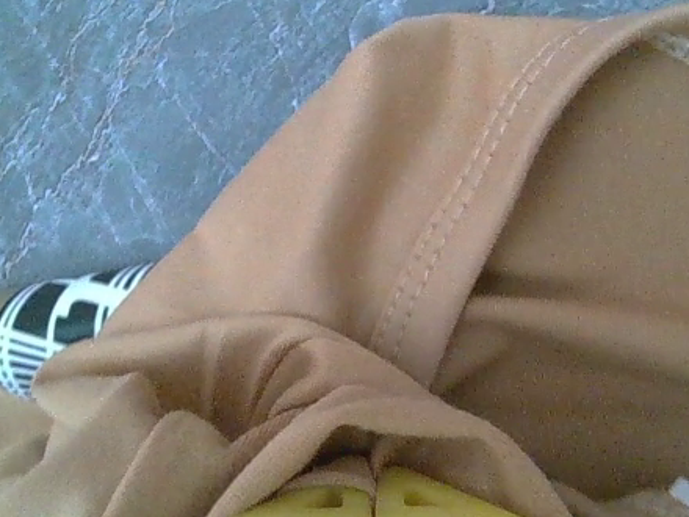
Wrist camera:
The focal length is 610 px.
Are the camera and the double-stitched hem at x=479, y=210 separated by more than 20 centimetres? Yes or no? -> no
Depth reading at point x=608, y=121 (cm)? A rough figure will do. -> 9
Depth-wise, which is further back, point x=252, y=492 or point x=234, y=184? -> point x=234, y=184
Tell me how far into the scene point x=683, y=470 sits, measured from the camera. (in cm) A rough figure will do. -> 9
